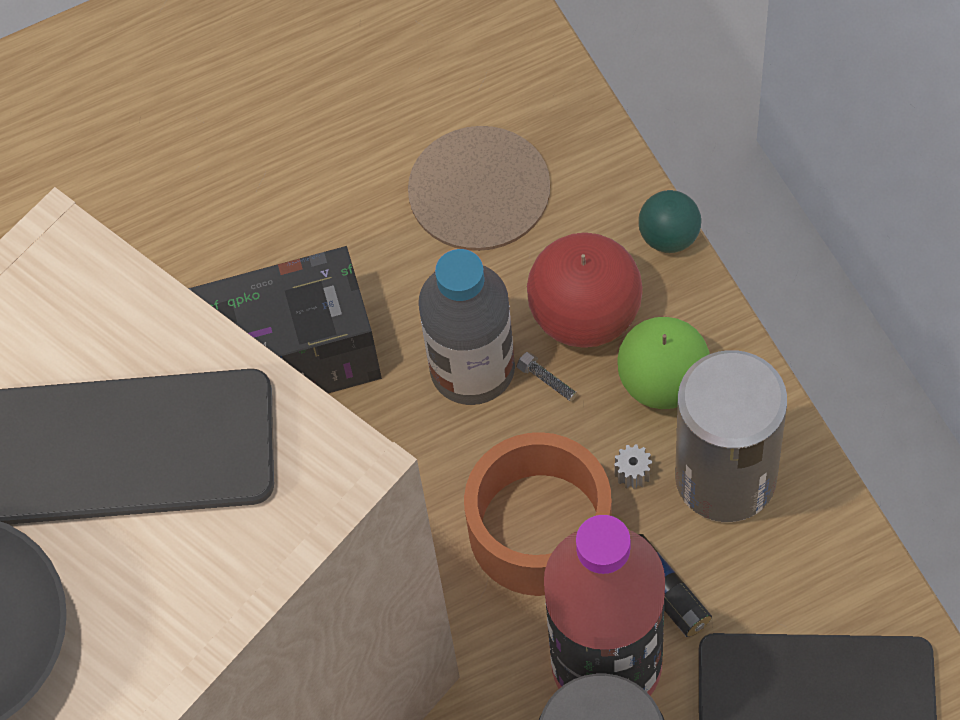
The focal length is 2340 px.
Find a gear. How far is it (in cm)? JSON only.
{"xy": [633, 466], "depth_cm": 151.6}
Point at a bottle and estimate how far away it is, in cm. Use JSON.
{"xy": [467, 329], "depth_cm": 147.6}
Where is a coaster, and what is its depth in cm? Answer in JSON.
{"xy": [479, 188], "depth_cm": 163.5}
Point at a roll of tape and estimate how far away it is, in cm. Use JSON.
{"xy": [515, 467], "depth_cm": 151.8}
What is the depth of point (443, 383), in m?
1.548
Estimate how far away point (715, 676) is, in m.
1.458
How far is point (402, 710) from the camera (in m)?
1.418
